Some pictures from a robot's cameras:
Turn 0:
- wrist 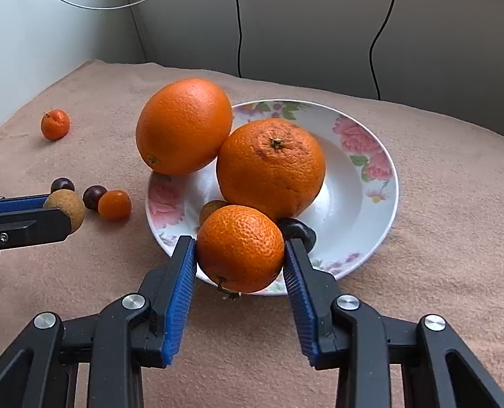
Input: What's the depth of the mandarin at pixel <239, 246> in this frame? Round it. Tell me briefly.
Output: Close to 11 centimeters.
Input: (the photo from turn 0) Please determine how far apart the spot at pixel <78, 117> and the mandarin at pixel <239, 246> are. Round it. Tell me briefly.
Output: Close to 36 centimeters.
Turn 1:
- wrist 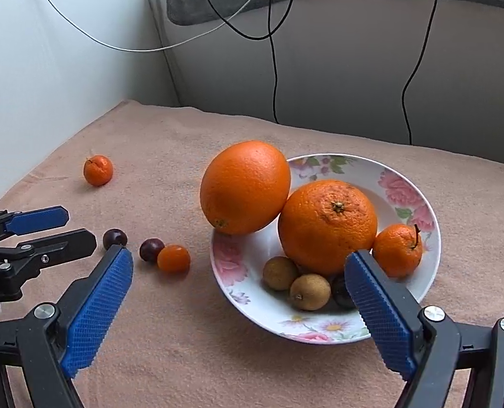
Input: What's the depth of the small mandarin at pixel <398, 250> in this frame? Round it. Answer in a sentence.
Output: It's 18 centimeters away.
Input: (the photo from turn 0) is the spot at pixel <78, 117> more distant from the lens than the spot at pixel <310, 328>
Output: Yes.
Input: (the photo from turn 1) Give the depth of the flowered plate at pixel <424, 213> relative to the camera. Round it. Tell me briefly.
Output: 21 centimeters or so.
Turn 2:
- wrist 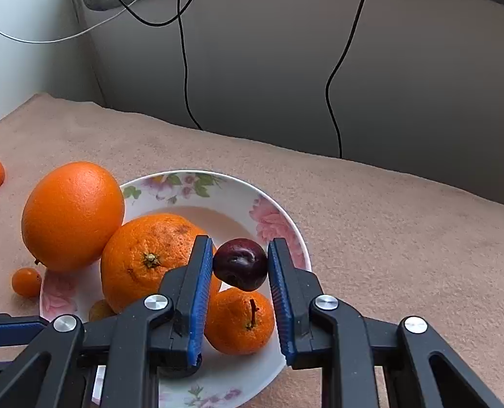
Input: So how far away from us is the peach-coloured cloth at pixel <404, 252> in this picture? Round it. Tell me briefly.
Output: Looks like 21 centimeters.
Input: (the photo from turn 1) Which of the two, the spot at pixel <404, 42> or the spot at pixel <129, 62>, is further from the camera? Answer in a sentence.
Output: I'd go with the spot at pixel <129, 62>.
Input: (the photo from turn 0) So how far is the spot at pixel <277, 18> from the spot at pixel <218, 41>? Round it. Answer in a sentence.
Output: It comes to 13 centimeters.
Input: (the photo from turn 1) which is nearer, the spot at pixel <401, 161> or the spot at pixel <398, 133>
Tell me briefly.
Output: the spot at pixel <401, 161>
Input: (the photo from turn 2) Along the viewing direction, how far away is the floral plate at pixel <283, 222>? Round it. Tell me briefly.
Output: Maybe 19 centimeters.
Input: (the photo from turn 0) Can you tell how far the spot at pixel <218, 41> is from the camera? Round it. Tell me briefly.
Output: Roughly 48 centimeters.
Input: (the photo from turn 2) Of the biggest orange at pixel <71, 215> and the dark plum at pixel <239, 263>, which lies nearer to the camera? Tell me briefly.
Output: The dark plum, by the look of it.
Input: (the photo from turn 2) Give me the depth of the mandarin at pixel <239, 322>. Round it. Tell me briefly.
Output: 14 centimeters from the camera.
